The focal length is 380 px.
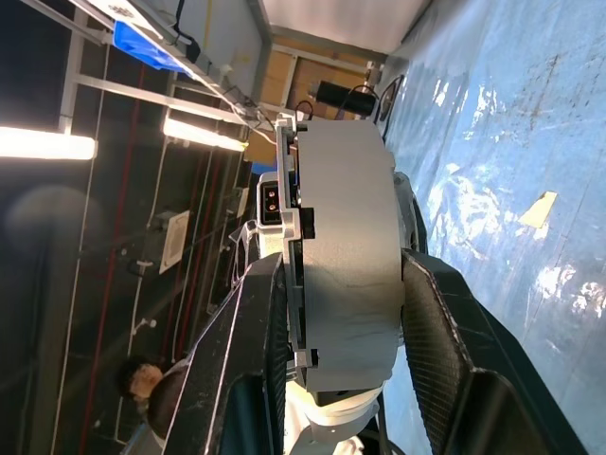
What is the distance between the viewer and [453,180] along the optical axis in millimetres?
398

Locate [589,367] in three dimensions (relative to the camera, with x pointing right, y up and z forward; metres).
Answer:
(0.135, -0.064, 0.174)

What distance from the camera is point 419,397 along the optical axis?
8.0 centimetres

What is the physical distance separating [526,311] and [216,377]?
22.5 cm

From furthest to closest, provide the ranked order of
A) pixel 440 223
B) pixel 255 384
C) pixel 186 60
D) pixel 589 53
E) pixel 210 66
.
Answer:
pixel 210 66
pixel 186 60
pixel 440 223
pixel 589 53
pixel 255 384

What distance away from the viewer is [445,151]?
44.7cm

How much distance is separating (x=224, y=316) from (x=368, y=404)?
0.17 meters

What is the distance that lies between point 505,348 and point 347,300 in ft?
0.12

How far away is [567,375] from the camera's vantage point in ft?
0.61

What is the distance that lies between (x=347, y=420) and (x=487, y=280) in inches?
5.85

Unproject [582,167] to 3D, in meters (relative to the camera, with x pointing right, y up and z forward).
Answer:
(0.163, 0.036, 0.214)

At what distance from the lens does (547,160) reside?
0.25 metres

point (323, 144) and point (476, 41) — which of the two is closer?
point (323, 144)

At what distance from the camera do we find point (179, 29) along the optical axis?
1.666 feet

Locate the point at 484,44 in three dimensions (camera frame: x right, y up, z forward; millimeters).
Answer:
(207, 208, 416)

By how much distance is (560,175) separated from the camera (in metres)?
0.23

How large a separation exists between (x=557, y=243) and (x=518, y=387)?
19.8 centimetres

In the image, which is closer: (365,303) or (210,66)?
(365,303)

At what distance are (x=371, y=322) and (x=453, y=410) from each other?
3.0 centimetres

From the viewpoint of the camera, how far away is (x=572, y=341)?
0.19 meters

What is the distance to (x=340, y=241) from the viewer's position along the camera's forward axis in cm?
9.0

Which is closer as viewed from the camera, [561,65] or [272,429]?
[272,429]

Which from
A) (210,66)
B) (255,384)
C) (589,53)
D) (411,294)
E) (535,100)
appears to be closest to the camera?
(255,384)
